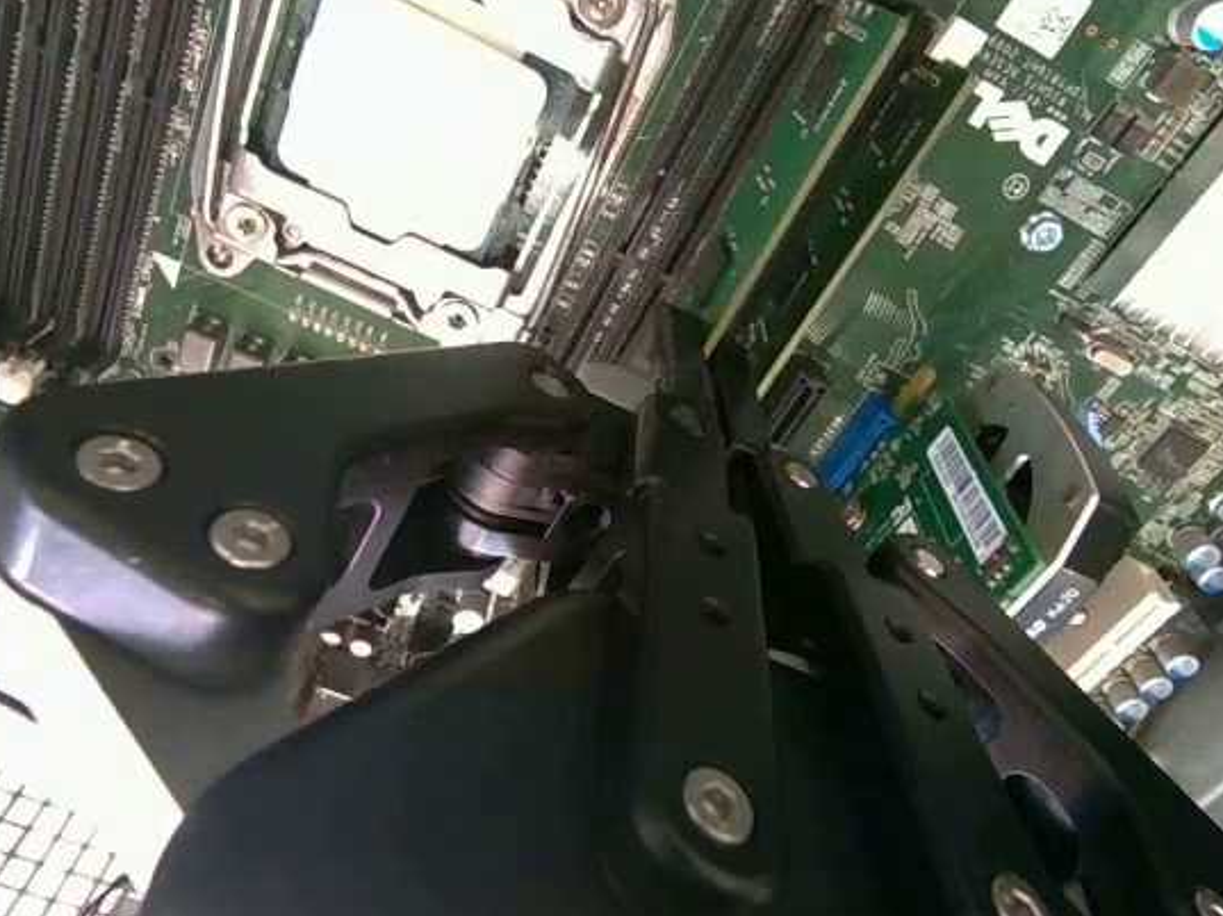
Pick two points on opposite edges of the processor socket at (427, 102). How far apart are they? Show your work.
Real size ≈ 7.7 cm
Edges: (219, 61), (625, 142)
Size in the image = sqrt((625 - 219)^2 + (142 - 61)^2) = 414 px
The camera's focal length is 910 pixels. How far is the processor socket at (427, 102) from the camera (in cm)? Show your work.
Depth = focal length * real size / size in the image = 910 * 7.7 / 414 = 16.9 cm
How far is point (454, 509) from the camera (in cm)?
11.1
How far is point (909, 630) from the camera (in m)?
0.098
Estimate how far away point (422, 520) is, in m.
0.108
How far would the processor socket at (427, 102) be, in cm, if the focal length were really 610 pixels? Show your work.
Depth = focal length * real size / size in the image = 610 * 7.7 / 414 = 11.3 cm
